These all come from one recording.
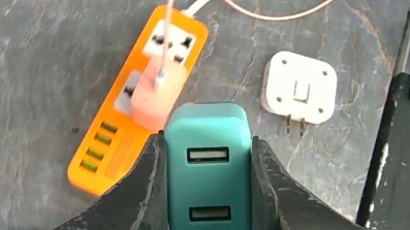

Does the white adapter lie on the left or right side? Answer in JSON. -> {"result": "right"}
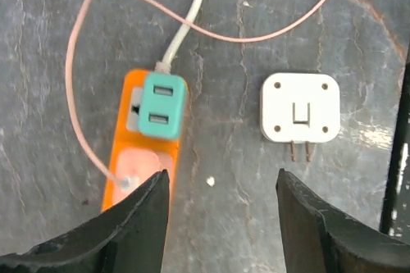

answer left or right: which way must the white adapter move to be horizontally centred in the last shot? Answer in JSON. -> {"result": "left"}
